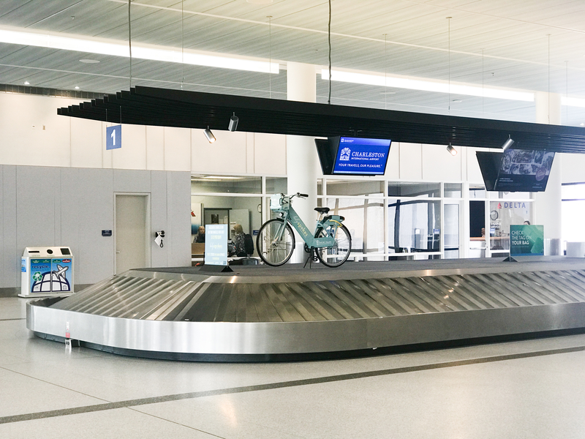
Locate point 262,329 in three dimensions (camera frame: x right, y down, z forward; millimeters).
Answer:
(-315, 1143, 6859)

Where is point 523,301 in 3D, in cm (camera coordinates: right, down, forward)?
(301, 107, 862)

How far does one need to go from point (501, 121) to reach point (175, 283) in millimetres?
5383

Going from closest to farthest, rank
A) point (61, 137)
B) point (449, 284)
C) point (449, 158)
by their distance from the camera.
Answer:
point (449, 284), point (61, 137), point (449, 158)

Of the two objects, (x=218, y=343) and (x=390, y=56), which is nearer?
(x=218, y=343)

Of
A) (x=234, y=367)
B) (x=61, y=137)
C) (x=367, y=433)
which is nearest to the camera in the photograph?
(x=367, y=433)

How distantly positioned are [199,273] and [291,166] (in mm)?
5603

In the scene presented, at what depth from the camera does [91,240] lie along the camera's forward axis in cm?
1557

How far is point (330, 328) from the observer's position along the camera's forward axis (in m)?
7.00

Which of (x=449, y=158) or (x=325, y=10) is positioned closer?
(x=325, y=10)

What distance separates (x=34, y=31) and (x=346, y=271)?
21.9 feet

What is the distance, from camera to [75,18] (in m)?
10.2

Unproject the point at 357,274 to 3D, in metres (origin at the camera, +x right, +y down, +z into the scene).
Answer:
(0.80, 0.68, 8.20)

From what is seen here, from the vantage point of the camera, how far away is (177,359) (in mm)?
7062

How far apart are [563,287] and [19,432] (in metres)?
7.64

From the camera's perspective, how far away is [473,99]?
17.0 metres

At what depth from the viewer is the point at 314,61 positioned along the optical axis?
13.3 metres

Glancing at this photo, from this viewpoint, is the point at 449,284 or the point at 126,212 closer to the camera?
the point at 449,284

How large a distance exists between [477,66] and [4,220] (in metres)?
10.8

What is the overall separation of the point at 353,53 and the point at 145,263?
7421mm

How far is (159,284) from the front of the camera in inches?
322

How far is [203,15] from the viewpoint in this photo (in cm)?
1009

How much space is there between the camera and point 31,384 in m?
5.88
